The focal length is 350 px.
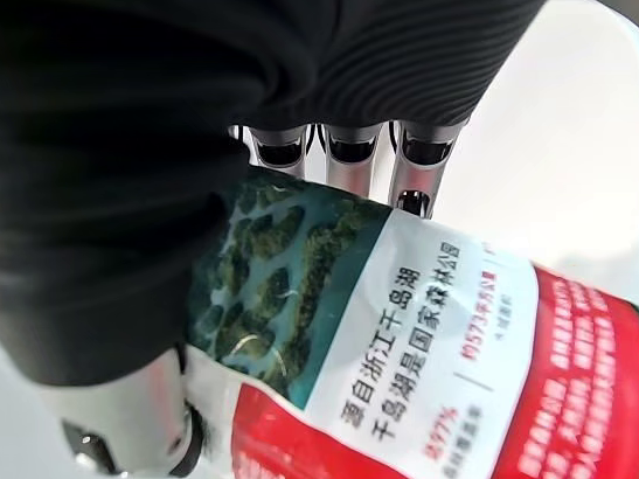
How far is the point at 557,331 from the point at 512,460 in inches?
1.09

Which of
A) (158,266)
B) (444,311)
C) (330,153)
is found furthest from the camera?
(330,153)

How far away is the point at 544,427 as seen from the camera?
0.217 ft

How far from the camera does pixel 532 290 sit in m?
0.08

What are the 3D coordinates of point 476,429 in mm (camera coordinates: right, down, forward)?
(30, 36, 67)

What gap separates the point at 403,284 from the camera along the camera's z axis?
7.8 cm

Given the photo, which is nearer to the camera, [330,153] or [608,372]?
[608,372]

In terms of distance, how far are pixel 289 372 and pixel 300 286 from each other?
18 millimetres

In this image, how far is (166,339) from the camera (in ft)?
0.21

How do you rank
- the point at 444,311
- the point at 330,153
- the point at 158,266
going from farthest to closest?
the point at 330,153 > the point at 444,311 > the point at 158,266

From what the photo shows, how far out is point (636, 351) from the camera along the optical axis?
0.07 metres

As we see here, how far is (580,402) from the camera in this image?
0.07 meters

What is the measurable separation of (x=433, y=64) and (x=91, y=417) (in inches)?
3.49

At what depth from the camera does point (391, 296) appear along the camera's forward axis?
0.08m

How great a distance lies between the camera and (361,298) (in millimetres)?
77

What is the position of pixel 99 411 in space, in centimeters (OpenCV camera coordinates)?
(-3.9, 3.1, 6.3)

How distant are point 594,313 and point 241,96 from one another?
8.4 centimetres

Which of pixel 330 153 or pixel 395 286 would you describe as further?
pixel 330 153

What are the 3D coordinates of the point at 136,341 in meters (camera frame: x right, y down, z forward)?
(-0.030, 0.017, 0.059)

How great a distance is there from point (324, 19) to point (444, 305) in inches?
2.32

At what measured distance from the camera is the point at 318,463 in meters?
0.07

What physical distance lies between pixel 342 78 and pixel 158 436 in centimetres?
7.9
